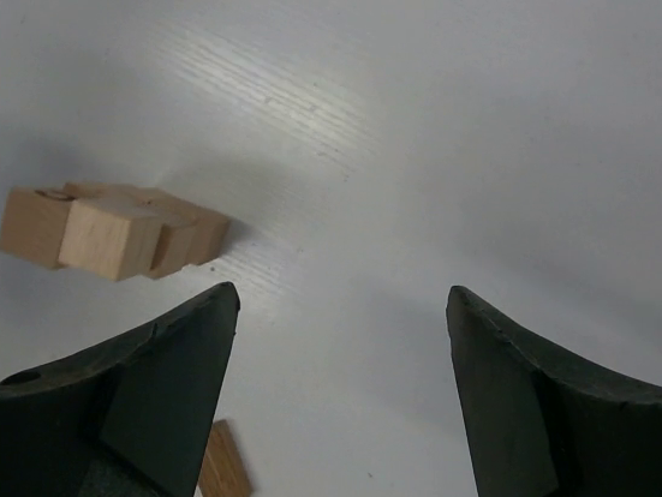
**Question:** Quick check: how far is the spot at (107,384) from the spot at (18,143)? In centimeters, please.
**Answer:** 33.7 centimeters

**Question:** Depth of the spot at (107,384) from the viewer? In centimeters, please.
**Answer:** 7.8 centimeters

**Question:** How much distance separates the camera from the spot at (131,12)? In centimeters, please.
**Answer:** 31.8 centimeters

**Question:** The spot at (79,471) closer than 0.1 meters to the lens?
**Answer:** Yes

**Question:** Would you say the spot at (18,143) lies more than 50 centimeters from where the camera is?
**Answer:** No

